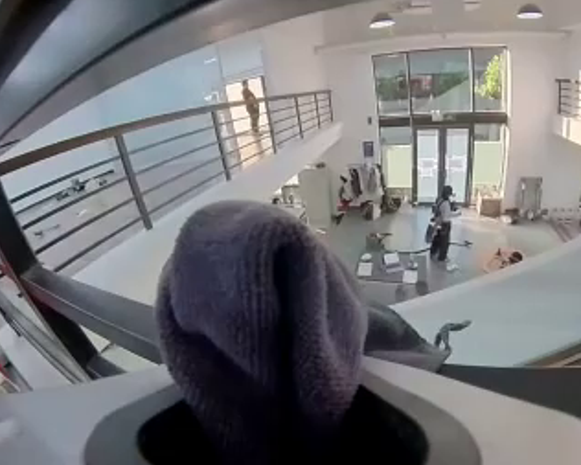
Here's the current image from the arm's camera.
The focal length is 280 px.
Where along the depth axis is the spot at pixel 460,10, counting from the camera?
About 4.04 meters
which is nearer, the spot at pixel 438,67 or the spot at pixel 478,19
The spot at pixel 478,19
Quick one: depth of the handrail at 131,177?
About 1.88 meters
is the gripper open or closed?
can't tell, its jaws aren't clearly visible
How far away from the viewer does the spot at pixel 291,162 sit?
About 4.08 meters
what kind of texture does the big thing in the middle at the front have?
soft and ribbed
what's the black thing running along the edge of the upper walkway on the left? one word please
railing
